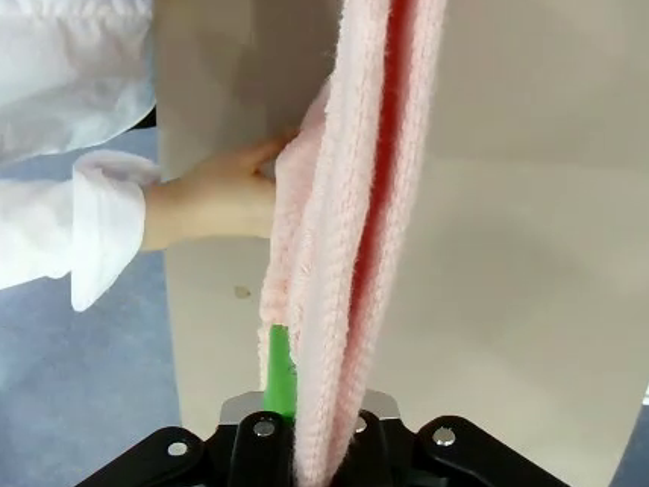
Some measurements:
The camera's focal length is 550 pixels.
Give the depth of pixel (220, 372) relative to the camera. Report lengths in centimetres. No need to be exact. 69
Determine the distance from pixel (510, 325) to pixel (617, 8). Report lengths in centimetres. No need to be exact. 35
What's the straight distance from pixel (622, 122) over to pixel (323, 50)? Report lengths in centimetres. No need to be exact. 31
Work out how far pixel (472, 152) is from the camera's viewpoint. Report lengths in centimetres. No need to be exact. 53
